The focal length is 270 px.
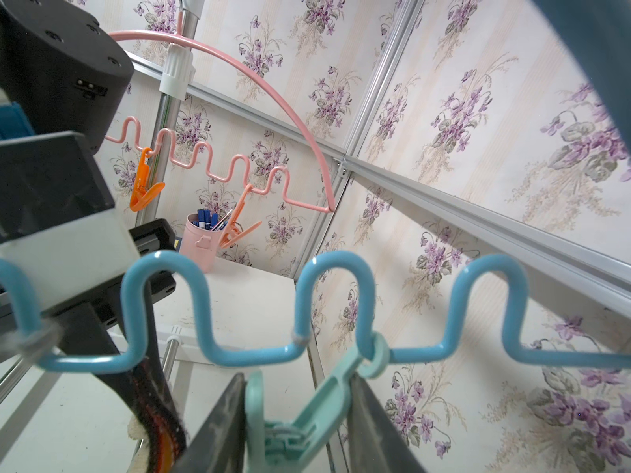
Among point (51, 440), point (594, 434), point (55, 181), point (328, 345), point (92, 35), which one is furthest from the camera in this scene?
point (328, 345)

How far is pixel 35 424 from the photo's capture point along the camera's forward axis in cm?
27.6

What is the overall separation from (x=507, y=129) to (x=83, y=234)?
0.462 meters

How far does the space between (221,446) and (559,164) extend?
15.50 inches

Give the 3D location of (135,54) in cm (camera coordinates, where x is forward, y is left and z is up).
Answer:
(60.7, 44.0, 41.2)

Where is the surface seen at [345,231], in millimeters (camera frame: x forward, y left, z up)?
(720, -78, 11)

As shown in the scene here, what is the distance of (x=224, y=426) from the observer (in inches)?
2.70

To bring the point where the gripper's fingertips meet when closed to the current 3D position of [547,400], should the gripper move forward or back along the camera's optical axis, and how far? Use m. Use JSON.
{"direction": "forward", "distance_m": 0.172}

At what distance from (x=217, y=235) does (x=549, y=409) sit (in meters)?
0.610

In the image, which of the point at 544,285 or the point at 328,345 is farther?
the point at 328,345

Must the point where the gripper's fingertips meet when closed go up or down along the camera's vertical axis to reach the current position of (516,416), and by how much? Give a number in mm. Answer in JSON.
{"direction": "down", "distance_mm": 118}

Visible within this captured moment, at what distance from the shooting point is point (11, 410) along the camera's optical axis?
27.5 cm

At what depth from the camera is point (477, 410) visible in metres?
0.316

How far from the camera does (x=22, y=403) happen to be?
285mm

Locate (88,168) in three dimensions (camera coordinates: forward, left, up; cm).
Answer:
(8.0, 7.4, 2.1)

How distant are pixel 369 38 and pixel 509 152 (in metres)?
0.521

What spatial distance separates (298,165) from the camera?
2.582 ft

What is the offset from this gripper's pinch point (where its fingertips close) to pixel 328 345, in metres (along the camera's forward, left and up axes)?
(0.515, -0.034, -0.182)

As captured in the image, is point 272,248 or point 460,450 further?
point 272,248

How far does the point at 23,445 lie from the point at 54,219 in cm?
36.6

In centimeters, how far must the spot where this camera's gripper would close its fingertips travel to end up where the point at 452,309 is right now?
6.4

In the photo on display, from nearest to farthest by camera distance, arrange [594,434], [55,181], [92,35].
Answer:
[55,181] → [92,35] → [594,434]

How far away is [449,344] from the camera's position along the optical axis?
0.356ft

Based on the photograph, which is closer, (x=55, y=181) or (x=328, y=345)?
(x=55, y=181)

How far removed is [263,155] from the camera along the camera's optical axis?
760 mm

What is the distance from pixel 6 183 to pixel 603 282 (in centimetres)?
33.0

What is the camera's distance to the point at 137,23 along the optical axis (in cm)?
59.4
